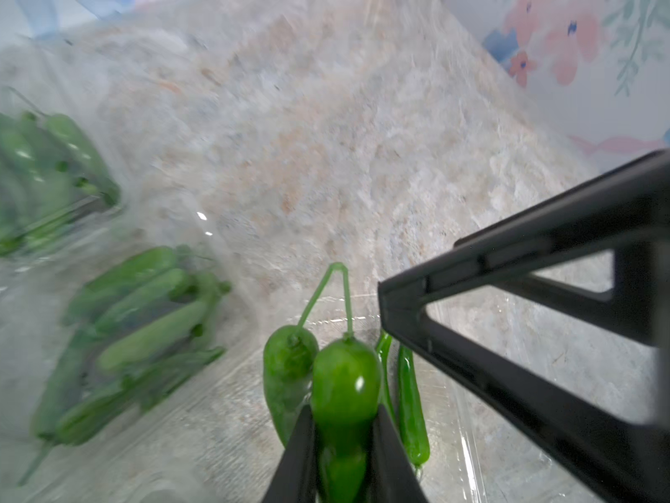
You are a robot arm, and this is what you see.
depth from camera for point (516,105)
Answer in centimeters. Just the number. 38.7
depth from camera for point (64,224)
Answer in centimeters. Just the number. 22.3
depth from camera for point (16,354)
Answer in centimeters. Just the number. 22.5
depth from camera for point (355,224)
Answer in centimeters. Just the number. 29.0
depth from camera for point (23,245)
Answer in centimeters. Just the number. 21.7
depth from camera for point (35,440)
Answer in centimeters. Just the number. 21.0
How far away does point (480,221) sit from the point where this was shot, in centimeters? Just the number. 31.7
